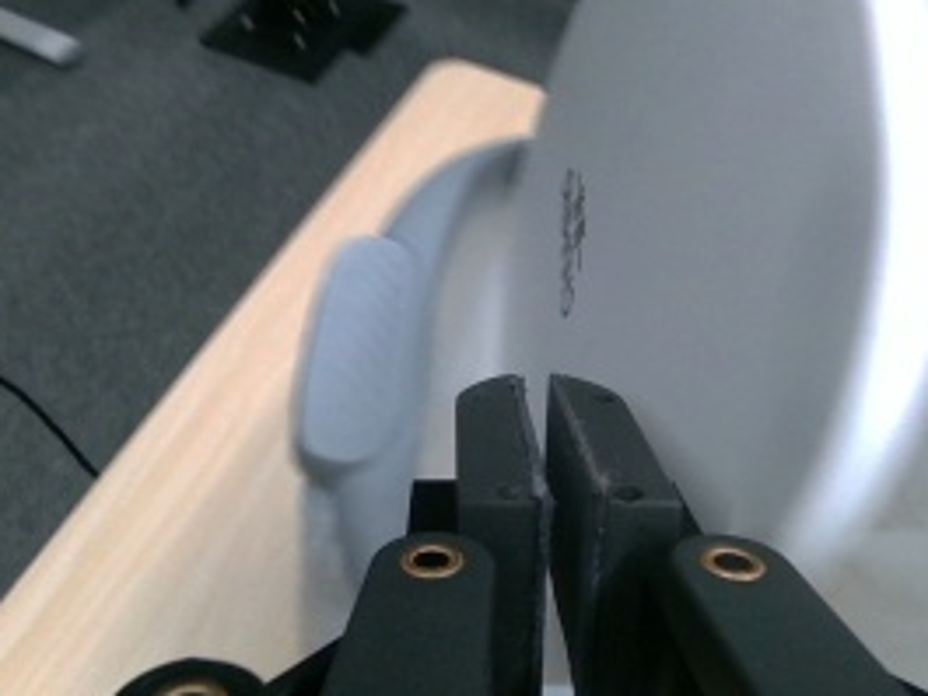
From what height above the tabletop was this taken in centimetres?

41.1

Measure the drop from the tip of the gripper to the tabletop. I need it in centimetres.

30.9

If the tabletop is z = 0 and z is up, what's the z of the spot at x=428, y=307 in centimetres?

25.1

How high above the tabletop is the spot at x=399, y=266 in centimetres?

25.2

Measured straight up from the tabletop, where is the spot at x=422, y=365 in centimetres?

25.1

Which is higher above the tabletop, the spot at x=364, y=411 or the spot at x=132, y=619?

spot at x=364, y=411

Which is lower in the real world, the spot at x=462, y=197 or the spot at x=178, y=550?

spot at x=178, y=550

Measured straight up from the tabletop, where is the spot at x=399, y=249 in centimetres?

25.2

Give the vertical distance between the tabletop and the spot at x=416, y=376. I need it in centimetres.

25.1

